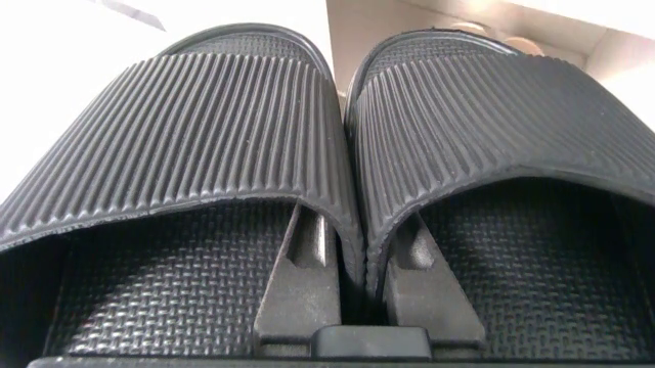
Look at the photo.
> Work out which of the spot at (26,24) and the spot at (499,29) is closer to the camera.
spot at (499,29)
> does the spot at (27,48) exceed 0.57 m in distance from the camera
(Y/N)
Y
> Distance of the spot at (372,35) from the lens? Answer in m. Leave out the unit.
0.63
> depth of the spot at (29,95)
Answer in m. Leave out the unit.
1.25
